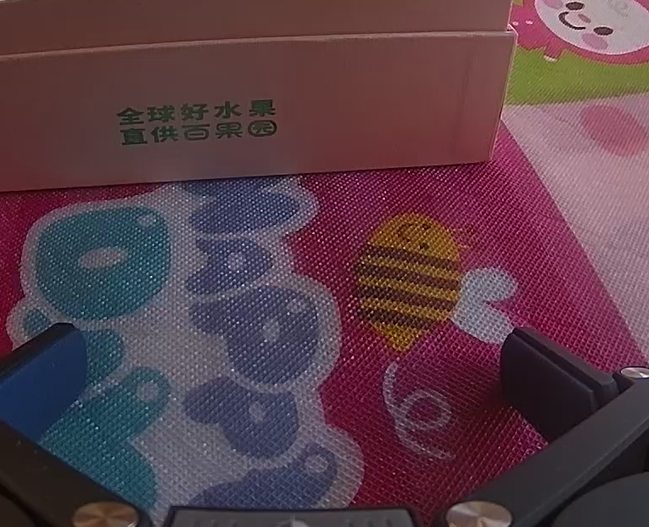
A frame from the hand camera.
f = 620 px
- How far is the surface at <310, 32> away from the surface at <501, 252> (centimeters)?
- 8.5 centimeters
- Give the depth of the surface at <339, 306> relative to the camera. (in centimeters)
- 16.9 centimeters
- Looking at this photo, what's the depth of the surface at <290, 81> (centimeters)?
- 17.8 centimeters
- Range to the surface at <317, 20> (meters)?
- 0.166 meters
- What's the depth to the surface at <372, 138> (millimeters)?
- 197 millimeters
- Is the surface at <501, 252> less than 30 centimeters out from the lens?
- Yes
